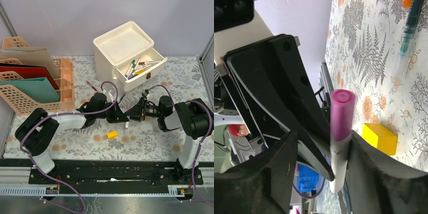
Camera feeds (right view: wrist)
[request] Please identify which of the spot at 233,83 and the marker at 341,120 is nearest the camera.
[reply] the marker at 341,120
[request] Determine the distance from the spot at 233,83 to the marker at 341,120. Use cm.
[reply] approx. 12 centimeters
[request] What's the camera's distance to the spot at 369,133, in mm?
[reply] approx. 245 millimeters
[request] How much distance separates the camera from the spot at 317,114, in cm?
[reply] approx. 16 centimeters
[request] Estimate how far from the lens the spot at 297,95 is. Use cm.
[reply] approx. 17 centimeters
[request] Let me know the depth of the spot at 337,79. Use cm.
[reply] approx. 54 centimeters
